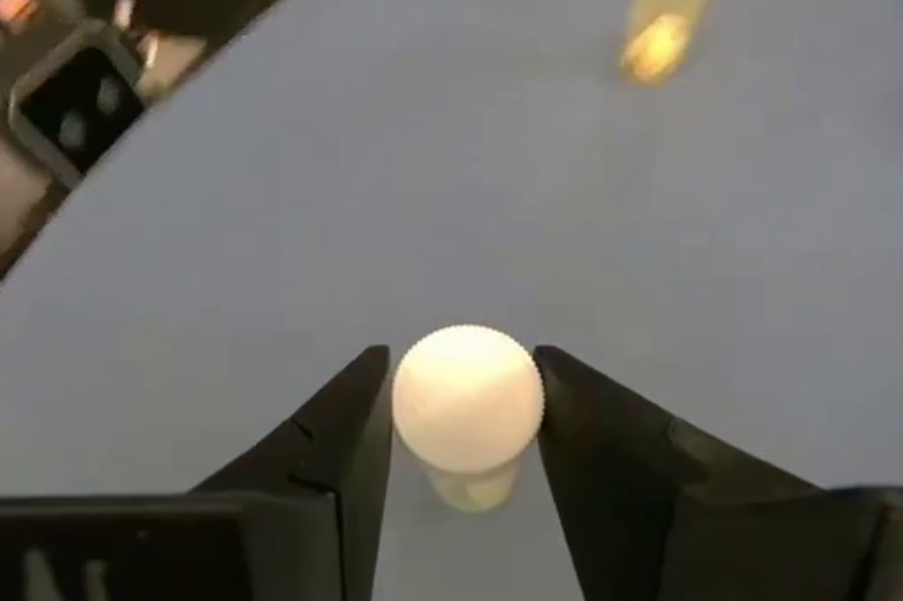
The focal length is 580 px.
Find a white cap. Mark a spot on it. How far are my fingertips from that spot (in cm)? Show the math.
Where the fingertips would meet: pixel (478, 377), depth ≈ 10.9 cm
White cap: pixel (467, 398), depth ≈ 9.4 cm
Forward = object depth - fingertip depth = 9.4 - 10.9 = -1.5 cm
Right of the fingertips ≈ -0.3 cm
Down from the fingertips ≈ 0.1 cm
Straight-line distance = √(forward² + right² + down²) = √((-1.5)² + (-0.3)² + 0.1²) = 1.5 cm
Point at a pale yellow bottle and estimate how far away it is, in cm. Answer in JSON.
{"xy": [667, 38], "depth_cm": 21.2}
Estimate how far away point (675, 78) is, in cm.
22.8
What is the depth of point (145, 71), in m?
0.234
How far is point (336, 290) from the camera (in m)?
0.191
